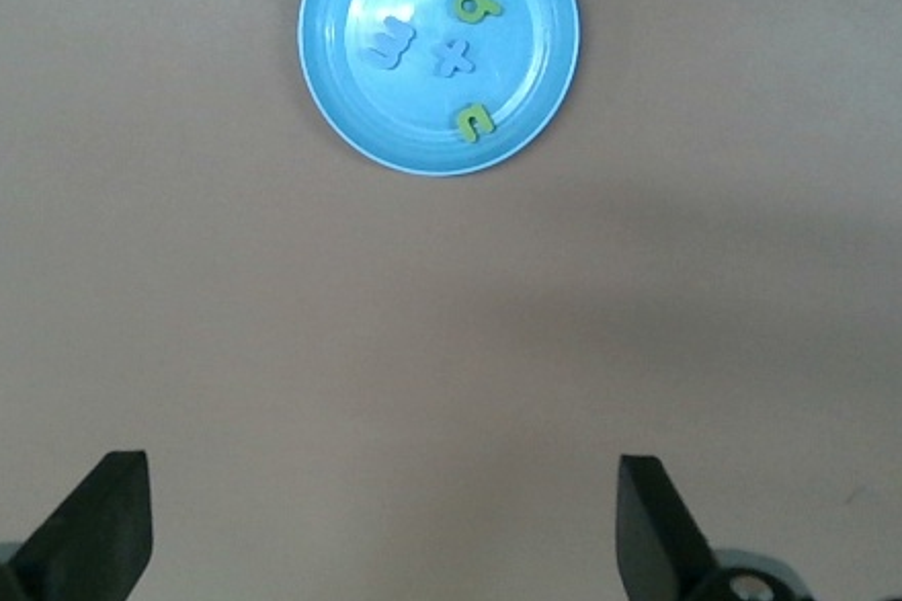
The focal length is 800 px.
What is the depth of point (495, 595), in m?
0.663
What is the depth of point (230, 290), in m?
0.622
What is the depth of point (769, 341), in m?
0.623
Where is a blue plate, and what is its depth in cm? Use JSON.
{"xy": [437, 15], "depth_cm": 57.8}
